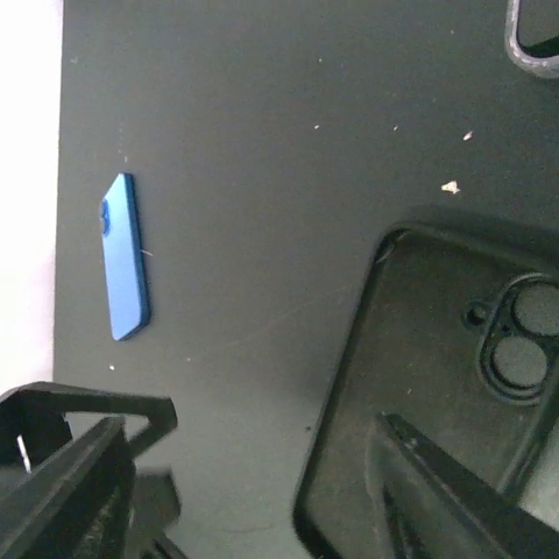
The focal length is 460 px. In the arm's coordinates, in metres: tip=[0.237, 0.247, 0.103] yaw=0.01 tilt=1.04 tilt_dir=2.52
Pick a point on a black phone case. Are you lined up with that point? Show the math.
Black phone case: pixel (416, 361)
Spot straight below the gripper: (484, 394)
Error right in the picture ≈ -0.025 m
Error up in the picture ≈ 0.009 m
Picture right, in the arm's axes = (cos(yaw), sin(yaw)) = (cos(0.01), sin(0.01)) = (1.000, 0.010)
Picture up, in the arm's axes = (-sin(yaw), cos(yaw)) = (-0.010, 1.000)
Move = error right × picture right + error up × picture up = -0.025 × (1.000, 0.010) + 0.009 × (-0.010, 1.000) = (-0.025, 0.009) m
New position = tip + move = (0.237, 0.247) + (-0.025, 0.009) = (0.212, 0.256) m
Length of the move = √((-0.025)² + 0.009²) = 0.027 m
Lined up (within 0.02 m)? 0.027 ≥ 0.02, so no
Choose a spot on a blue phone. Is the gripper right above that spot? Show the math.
Blue phone: pixel (120, 232)
Spot straight below the gripper: (484, 394)
Error right in the picture ≈ -0.317 m
Error up in the picture ≈ 0.105 m
Picture right, in the arm's axes = (cos(yaw), sin(yaw)) = (cos(0.01), sin(0.01)) = (1.000, 0.010)
Picture up, in the arm's axes = (-sin(yaw), cos(yaw)) = (-0.010, 1.000)
Move = error right × picture right + error up × picture up = -0.317 × (1.000, 0.010) + 0.105 × (-0.010, 1.000) = (-0.318, 0.102) m
New position = tip + move = (0.237, 0.247) + (-0.318, 0.102) = (-0.081, 0.349) m
Length of the move = √((-0.318)² + 0.102²) = 0.334 m
Lined up (within 0.02 m)? 0.334 ≥ 0.02, so no
